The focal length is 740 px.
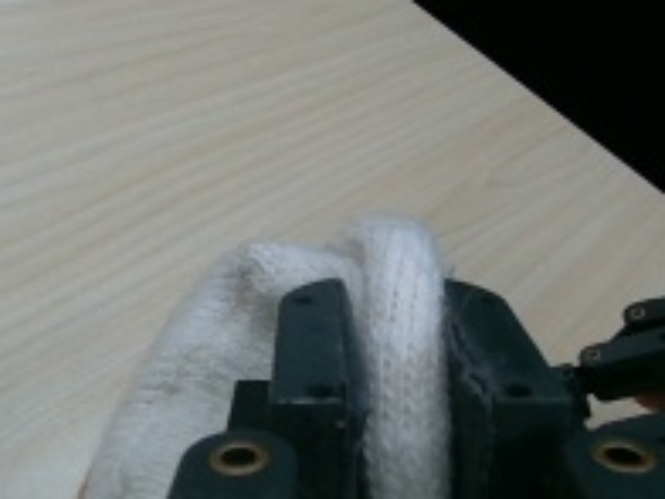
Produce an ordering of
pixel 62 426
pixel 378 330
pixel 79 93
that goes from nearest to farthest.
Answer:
pixel 378 330
pixel 62 426
pixel 79 93

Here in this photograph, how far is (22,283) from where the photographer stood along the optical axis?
0.885 ft

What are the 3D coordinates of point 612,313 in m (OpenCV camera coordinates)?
(0.151, 0.035, 0.396)

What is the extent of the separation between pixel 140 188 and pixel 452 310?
9.96 inches

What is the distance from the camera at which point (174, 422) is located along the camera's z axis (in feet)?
0.402

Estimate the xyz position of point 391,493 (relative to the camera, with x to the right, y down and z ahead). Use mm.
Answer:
(7, 28, 84)

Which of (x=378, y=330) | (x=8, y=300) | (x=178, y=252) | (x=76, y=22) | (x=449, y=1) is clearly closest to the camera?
(x=378, y=330)

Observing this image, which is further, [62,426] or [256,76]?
[256,76]

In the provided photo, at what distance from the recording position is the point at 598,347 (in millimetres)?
245

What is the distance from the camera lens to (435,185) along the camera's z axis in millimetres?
417

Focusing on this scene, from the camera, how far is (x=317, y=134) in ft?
1.335

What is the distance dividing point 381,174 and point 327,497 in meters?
0.336

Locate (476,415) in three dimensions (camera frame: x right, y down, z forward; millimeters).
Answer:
(16, 18, 79)

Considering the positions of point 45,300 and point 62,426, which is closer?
point 62,426

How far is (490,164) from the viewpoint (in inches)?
17.88

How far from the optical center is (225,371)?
131 millimetres

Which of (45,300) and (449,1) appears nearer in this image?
(45,300)

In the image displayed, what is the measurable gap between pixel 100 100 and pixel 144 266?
0.104 meters

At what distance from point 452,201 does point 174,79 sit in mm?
163

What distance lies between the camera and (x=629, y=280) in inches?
16.71

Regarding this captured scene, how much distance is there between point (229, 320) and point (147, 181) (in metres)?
0.208

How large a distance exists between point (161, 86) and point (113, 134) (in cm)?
5.0

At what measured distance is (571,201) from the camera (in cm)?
45.9
